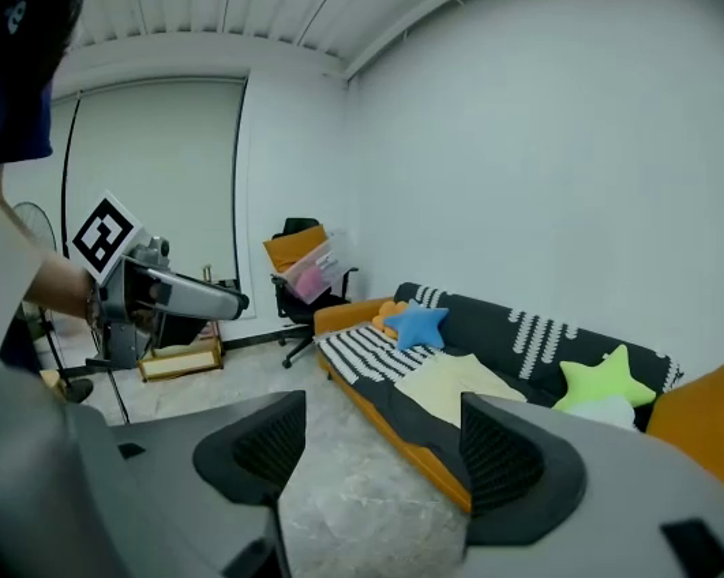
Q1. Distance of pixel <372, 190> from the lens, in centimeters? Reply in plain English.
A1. 169 cm.

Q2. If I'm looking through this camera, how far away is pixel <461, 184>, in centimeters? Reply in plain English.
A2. Its depth is about 99 cm.

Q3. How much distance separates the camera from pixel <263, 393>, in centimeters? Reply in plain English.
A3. Around 121 cm.

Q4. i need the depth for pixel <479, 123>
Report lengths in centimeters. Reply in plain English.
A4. Roughly 82 cm.

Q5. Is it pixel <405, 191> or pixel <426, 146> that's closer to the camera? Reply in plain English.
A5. The nearer one is pixel <426, 146>.

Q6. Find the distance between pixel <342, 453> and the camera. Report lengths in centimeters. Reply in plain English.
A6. Approximately 81 cm.

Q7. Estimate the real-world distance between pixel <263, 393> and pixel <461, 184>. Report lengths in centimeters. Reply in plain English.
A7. Looks like 174 cm.

